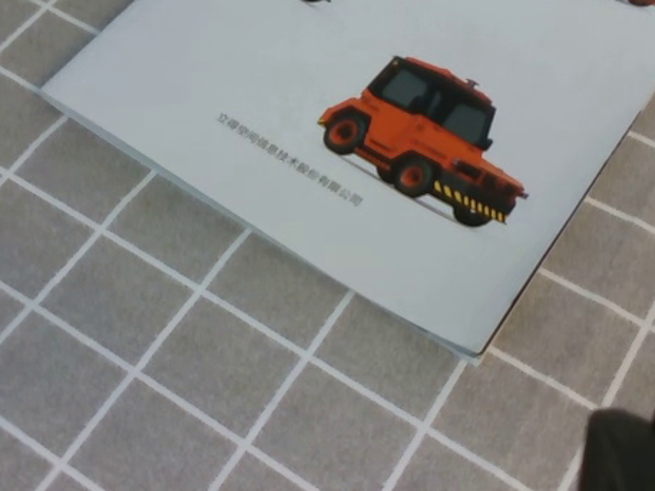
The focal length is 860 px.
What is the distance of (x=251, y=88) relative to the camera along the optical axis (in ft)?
1.215

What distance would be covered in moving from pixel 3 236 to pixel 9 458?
0.088 meters

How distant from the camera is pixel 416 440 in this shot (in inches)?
11.67

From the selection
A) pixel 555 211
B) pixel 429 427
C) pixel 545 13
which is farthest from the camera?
pixel 545 13

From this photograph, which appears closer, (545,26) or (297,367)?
(297,367)

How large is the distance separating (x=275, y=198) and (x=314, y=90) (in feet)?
0.188

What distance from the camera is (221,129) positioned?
14.13 inches

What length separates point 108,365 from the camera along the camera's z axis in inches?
12.07

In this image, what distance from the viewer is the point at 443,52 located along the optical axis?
383 millimetres

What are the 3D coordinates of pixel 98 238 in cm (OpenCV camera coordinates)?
(-8.9, -0.3, 33.2)

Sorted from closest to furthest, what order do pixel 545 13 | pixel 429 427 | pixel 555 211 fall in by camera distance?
pixel 429 427
pixel 555 211
pixel 545 13

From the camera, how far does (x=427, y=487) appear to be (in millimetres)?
289

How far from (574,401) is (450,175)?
0.101 metres

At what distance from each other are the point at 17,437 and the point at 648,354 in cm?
22.3

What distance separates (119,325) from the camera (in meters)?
0.314

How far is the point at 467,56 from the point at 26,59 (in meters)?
0.194

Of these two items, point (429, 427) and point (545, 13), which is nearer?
point (429, 427)

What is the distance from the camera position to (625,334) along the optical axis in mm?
319

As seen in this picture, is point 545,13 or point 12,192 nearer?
point 12,192

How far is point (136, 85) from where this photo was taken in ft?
1.212

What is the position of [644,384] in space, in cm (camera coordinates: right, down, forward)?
(11.1, 4.9, 30.9)

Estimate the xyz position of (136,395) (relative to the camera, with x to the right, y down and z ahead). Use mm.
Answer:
(-67, 53, 301)

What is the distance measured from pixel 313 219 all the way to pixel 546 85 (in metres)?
0.121
